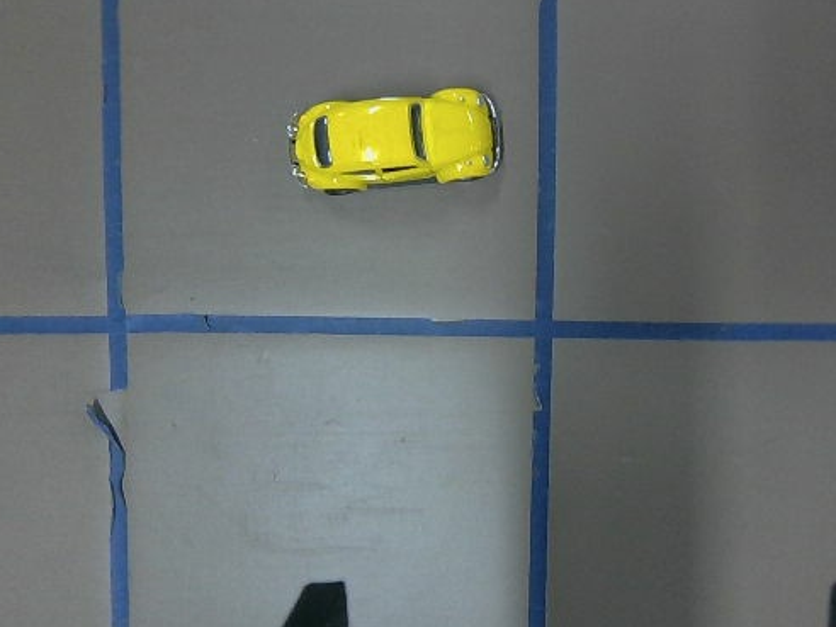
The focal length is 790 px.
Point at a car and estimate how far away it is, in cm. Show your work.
Position in the image: (395, 141)
Edges: (292, 152), (500, 129)
Size in the image = sqrt((500 - 292)**2 + (152 - 129)**2) = 209 px
Real size ~ 11.1 cm
Depth = focal length * real size / size in the image = 790 * 11.1 / 209 = 42.0 cm
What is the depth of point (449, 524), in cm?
44.8
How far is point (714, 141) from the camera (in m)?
0.43
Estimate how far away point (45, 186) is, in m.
0.43
